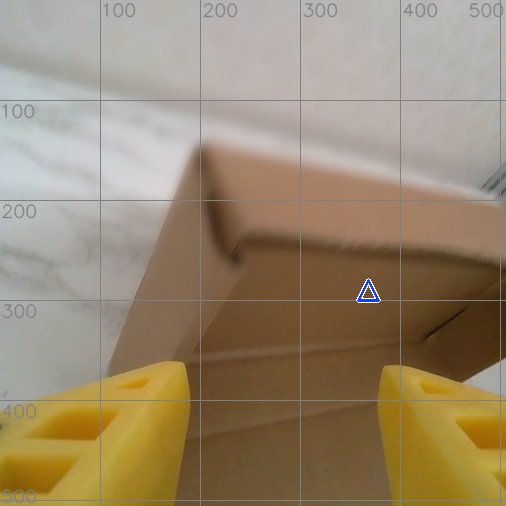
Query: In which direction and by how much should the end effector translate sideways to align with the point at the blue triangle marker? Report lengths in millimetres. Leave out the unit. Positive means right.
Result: 49
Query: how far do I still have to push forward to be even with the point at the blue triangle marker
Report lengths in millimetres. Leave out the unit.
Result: 143
